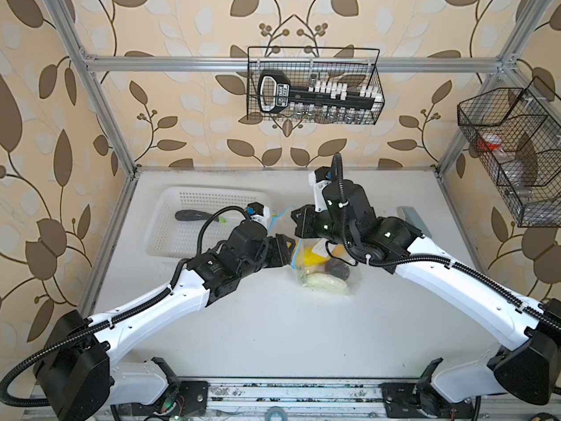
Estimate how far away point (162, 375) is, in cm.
64.5
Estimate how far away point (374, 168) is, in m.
1.272
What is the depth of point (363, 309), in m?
0.905
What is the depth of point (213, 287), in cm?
54.9
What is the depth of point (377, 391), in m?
0.774
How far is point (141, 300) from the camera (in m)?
0.492
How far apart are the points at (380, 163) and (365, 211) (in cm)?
76.9
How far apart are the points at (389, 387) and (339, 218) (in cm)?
48.2
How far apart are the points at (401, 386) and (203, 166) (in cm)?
94.2
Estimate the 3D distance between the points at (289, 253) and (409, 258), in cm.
30.2
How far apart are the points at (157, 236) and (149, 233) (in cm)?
2.9
